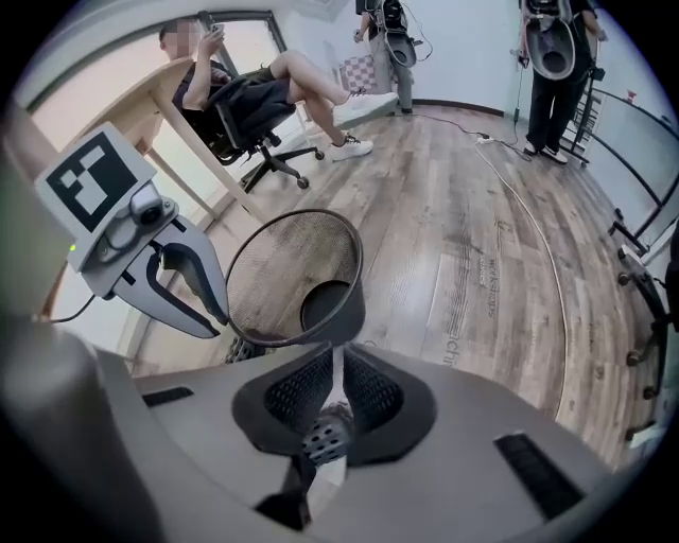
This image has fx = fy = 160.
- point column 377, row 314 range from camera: 41.5 cm.
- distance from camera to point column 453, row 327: 34.3 cm.
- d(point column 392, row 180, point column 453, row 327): 67.1 cm.
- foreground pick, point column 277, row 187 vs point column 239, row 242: Point column 239, row 242.
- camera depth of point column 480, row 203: 50.5 cm.
